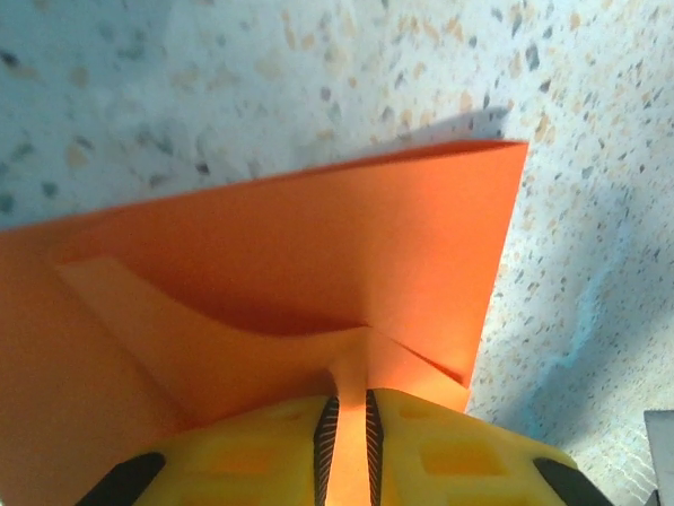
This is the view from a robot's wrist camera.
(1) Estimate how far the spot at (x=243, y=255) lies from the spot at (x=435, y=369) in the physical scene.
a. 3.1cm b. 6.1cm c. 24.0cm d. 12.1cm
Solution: b
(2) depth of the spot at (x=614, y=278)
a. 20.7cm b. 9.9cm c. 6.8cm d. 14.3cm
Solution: d
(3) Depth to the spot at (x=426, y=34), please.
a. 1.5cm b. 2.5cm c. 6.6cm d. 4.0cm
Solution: c
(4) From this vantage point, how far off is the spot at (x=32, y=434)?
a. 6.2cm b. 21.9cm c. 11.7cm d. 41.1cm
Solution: a
